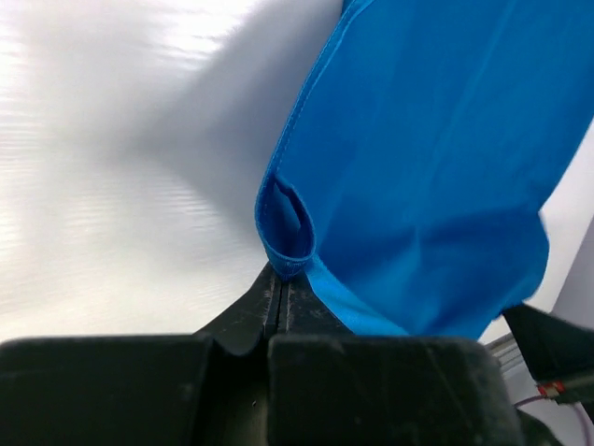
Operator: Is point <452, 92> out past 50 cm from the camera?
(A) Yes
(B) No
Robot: (B)
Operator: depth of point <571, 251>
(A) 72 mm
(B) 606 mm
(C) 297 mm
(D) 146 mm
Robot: (B)
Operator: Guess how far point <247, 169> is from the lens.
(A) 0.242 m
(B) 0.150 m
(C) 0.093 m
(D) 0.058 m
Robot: (A)
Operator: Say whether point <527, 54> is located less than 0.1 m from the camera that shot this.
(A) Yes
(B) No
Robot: (B)
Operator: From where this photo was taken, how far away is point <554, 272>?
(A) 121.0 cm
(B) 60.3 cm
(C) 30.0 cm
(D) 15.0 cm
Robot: (B)
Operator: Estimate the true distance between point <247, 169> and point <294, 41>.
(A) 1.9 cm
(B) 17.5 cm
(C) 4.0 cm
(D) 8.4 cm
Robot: (D)
